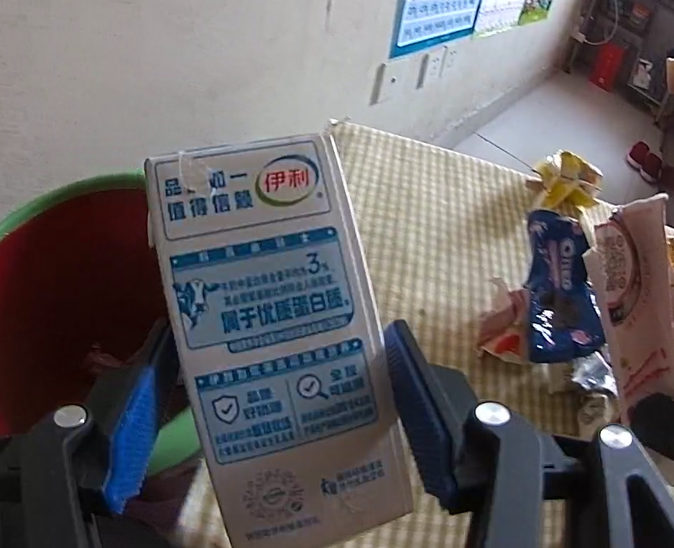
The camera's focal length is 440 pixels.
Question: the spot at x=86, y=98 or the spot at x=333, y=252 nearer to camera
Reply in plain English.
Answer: The closer one is the spot at x=333, y=252.

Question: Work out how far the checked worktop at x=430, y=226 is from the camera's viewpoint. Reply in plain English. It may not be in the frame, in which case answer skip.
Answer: About 39.9 centimeters from the camera.

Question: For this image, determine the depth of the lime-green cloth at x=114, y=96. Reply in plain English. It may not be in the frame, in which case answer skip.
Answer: skip

